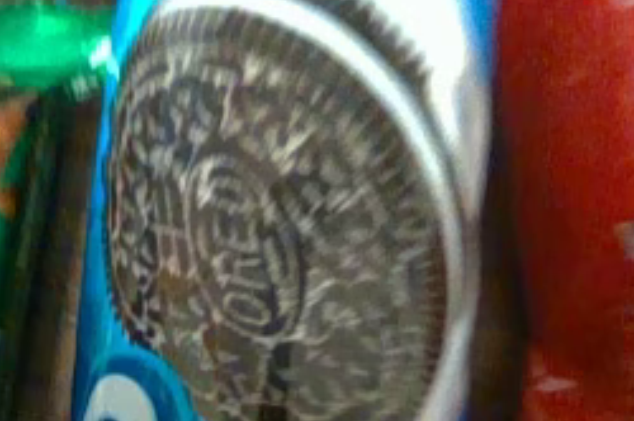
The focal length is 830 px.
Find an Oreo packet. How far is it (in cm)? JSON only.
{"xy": [295, 158], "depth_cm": 7.6}
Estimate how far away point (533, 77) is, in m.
0.097
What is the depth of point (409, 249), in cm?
7.6
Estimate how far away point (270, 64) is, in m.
0.076
